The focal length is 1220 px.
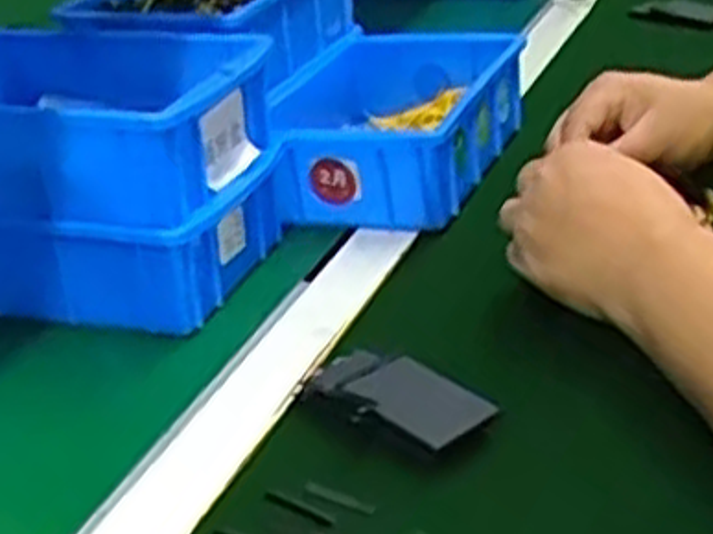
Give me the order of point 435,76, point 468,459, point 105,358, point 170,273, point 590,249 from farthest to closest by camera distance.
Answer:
point 435,76 > point 105,358 > point 170,273 > point 590,249 > point 468,459

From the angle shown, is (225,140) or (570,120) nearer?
(225,140)

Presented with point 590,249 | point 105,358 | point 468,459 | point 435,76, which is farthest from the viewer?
point 435,76

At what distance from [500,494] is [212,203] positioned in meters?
0.247

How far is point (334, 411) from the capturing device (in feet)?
1.756

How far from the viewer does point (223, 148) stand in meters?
0.660

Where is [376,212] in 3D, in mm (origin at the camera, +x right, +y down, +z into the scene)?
(12, -33, 744)

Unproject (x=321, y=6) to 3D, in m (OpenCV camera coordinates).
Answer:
(-0.025, -0.188, 0.885)

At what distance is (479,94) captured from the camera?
2.618 ft

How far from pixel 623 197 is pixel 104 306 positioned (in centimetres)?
27.6

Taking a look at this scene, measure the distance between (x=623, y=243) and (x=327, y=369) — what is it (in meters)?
0.150

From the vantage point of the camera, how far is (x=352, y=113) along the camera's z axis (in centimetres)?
96.9

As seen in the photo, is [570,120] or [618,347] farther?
[570,120]

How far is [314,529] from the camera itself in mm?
479

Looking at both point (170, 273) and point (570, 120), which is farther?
point (570, 120)

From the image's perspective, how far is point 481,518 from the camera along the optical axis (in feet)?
1.541

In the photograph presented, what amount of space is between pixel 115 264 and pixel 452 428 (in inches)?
8.35

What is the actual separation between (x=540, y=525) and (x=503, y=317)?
0.166 m

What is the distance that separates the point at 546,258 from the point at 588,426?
0.335ft

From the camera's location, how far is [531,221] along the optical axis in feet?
1.939

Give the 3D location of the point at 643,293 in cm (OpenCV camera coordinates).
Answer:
(12.7, 1.2, 53.7)

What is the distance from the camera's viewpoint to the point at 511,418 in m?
0.524

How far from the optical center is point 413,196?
2.391 feet
